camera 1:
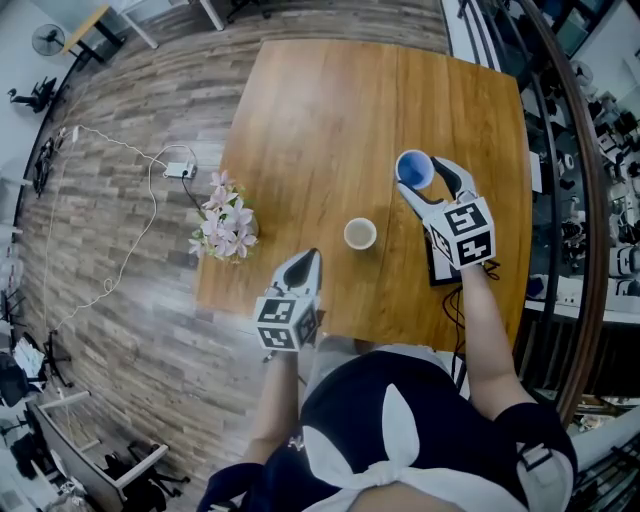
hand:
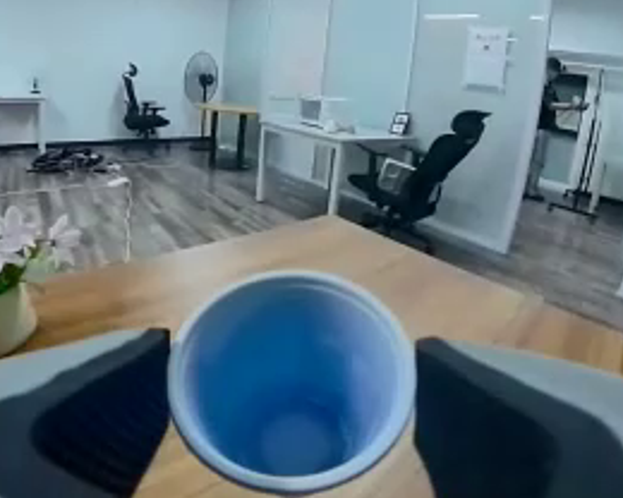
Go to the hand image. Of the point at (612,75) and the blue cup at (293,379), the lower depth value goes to the blue cup at (293,379).
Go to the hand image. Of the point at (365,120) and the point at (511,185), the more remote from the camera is the point at (365,120).
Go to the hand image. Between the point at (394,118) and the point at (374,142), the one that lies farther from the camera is the point at (394,118).
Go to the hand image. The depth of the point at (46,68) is 349 cm.
